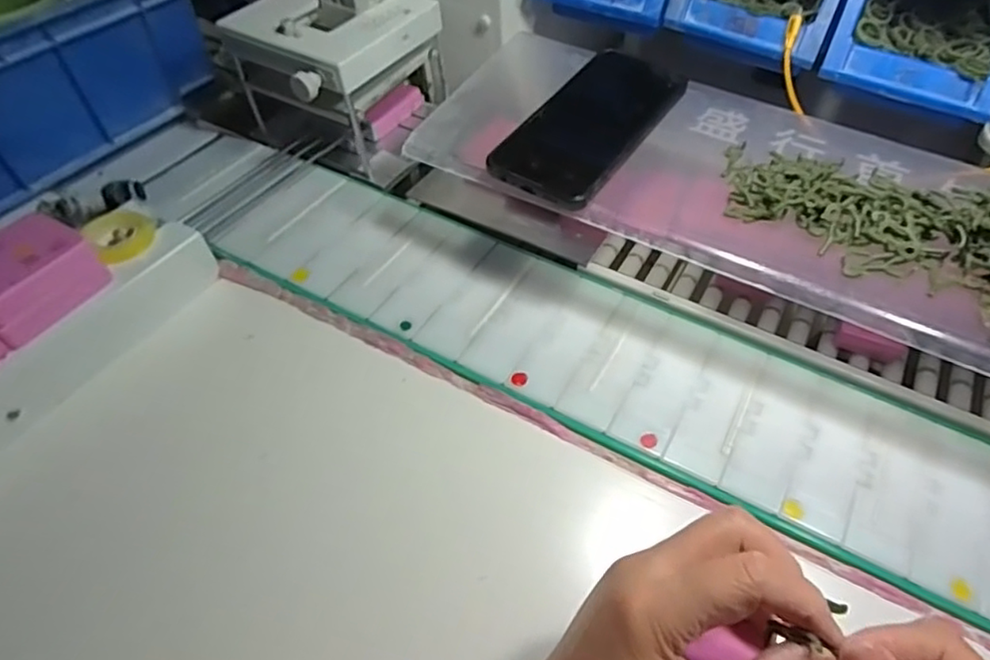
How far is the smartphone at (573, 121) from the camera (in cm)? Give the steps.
Edges: (650, 65), (524, 192)
Real span parallel to the image plane ≈ 12.8 cm
Apparent span = √((650 − 524)² + (192 − 65)²) = 179 px
Focal length ≈ 630 px
Depth = focal length × real span / apparent span = 630 × 12.8 / 179 = 45.1 cm
